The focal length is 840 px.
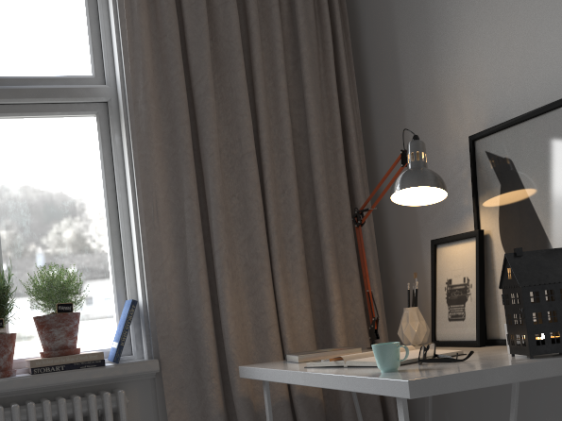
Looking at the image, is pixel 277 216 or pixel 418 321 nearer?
pixel 418 321

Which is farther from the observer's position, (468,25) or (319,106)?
(319,106)

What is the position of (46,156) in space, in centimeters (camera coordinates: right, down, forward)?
(-82, -19, 294)

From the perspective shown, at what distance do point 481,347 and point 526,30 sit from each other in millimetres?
875

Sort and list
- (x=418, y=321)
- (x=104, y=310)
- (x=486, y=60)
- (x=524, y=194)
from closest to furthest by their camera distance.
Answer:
1. (x=524, y=194)
2. (x=486, y=60)
3. (x=418, y=321)
4. (x=104, y=310)

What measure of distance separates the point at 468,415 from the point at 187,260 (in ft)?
3.46

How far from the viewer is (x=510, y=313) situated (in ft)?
6.32

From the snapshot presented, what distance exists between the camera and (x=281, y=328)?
2.87 meters

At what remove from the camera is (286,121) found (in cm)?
303

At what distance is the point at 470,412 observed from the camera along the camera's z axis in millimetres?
2654

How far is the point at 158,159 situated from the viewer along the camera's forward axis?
2.86 metres

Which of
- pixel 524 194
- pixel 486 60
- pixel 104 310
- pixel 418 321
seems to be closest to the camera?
pixel 524 194

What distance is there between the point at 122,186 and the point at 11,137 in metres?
0.41

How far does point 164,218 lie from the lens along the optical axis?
2.85m

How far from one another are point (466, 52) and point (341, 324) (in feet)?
3.25

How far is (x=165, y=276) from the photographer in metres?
2.82

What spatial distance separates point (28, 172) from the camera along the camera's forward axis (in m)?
2.91

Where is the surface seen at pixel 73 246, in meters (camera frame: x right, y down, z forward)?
(-0.73, 0.13, 2.93)

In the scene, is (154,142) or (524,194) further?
(154,142)

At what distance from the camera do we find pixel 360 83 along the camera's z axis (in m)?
3.24

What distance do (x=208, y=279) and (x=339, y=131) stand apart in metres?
0.74

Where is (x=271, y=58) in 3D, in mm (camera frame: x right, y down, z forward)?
(-35, -551, 3076)

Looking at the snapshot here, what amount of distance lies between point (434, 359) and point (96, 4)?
1868 millimetres
